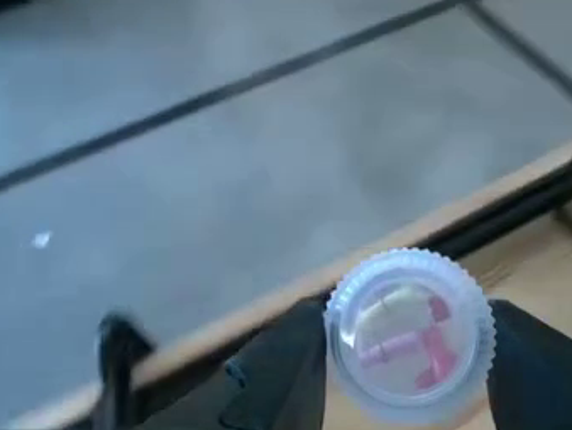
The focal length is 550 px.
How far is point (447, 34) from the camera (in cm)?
195.3
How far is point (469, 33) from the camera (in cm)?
195.5
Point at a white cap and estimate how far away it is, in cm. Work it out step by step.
Position in the image: (412, 327)
Edge pixels: (409, 249), (409, 422)
Size in pixels = 422 - 249 = 173 px
Actual size ≈ 3.2 cm
Distance from the camera = focal length × actual size / size in pixels = 550 × 3.2 / 173 = 10.2 cm
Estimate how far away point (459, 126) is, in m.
1.68
